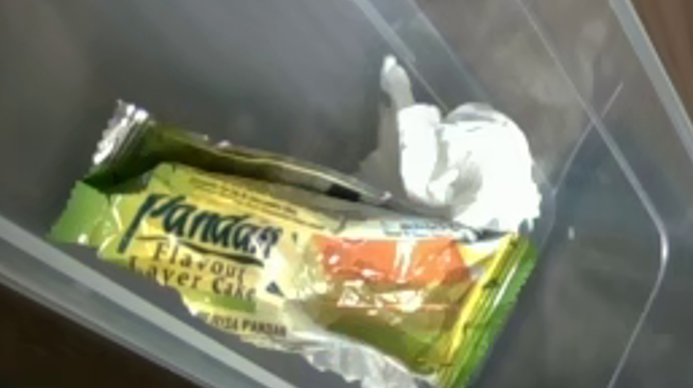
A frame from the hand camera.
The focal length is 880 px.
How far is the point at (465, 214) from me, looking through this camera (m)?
0.281 metres

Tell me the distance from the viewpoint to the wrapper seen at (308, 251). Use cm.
26.5 centimetres

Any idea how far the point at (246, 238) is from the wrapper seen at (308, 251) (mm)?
19 millimetres

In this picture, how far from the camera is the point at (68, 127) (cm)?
24.7 centimetres

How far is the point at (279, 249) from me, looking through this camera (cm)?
26.4 centimetres

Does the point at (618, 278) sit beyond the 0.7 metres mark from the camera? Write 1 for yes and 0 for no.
0

